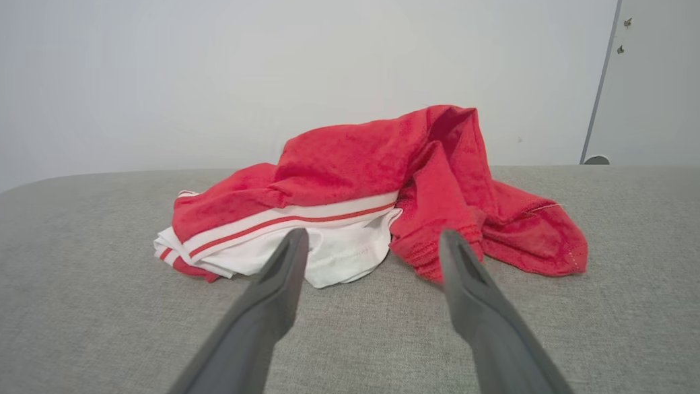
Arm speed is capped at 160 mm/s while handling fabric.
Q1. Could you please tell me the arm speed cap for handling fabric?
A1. 160 mm/s

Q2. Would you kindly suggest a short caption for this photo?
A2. Red and white fabric on a grey surface

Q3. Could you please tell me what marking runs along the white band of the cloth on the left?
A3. A red stripe

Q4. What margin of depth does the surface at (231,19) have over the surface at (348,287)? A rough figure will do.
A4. Around 28cm.

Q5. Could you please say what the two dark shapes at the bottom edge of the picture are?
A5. The gripper's fingers

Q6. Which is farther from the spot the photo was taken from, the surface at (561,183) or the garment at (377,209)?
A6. The surface at (561,183).

